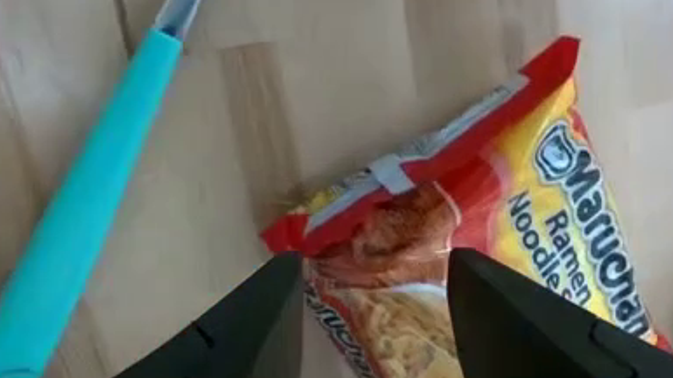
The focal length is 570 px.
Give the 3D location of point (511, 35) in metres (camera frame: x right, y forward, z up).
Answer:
(0.062, 0.199, 0.054)

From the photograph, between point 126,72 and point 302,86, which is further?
point 302,86

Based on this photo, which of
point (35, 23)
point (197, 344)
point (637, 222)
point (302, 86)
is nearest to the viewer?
point (197, 344)

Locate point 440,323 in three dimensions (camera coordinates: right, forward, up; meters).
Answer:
(0.031, 0.169, -0.040)

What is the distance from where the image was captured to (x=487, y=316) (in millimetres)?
93

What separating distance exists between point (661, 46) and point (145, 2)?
0.624 ft

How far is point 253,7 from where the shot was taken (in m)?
0.171

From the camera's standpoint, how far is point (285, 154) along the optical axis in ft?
0.600

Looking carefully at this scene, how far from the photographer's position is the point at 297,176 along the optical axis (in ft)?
0.609

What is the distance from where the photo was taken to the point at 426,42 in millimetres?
190

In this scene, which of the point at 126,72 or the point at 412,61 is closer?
the point at 126,72

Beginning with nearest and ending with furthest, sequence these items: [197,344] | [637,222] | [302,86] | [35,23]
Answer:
[197,344] < [35,23] < [302,86] < [637,222]

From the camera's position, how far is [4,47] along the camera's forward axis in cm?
15.3

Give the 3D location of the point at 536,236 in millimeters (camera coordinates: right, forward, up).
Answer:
(61, 175, -14)

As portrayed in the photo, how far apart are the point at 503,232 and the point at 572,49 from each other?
0.061 meters

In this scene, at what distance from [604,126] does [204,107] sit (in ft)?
0.493

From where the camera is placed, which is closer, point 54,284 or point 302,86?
point 54,284

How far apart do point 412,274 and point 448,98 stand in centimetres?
6.8

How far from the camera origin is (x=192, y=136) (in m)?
0.173

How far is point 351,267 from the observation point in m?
0.163

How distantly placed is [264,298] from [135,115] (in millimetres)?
92

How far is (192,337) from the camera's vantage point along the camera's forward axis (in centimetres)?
7.2

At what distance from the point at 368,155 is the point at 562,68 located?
0.218 feet
